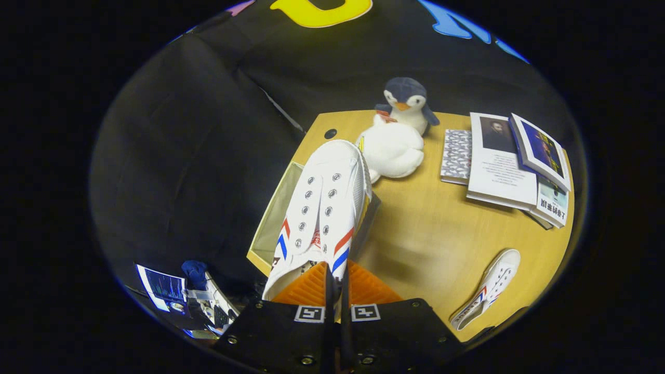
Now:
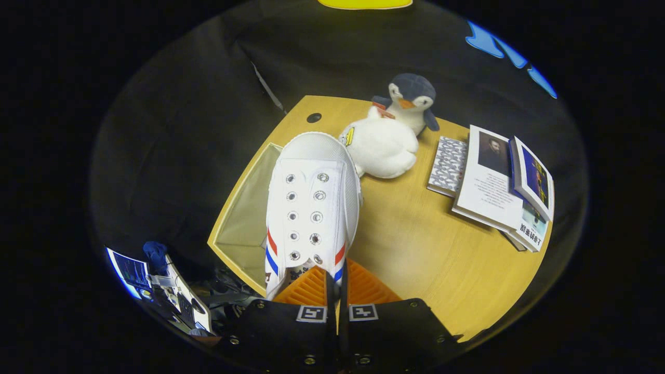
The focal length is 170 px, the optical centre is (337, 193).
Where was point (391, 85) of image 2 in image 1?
[385, 91]
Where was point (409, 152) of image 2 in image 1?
[416, 149]
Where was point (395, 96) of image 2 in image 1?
[391, 101]
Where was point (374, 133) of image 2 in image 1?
[381, 138]
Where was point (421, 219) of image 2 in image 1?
[440, 211]
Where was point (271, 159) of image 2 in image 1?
[295, 175]
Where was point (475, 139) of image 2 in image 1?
[477, 125]
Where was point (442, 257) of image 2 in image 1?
[466, 246]
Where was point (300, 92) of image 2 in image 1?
[313, 112]
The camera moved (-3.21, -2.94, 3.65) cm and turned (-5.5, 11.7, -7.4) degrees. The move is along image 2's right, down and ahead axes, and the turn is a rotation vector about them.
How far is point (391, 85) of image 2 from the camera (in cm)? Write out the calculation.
In image 1: (385, 91)
Lens distortion: too large to triangulate
Estimated depth ≈ 28.2 cm
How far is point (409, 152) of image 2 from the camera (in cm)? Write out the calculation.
In image 1: (416, 149)
Lens distortion: too large to triangulate
Estimated depth ≈ 32.7 cm
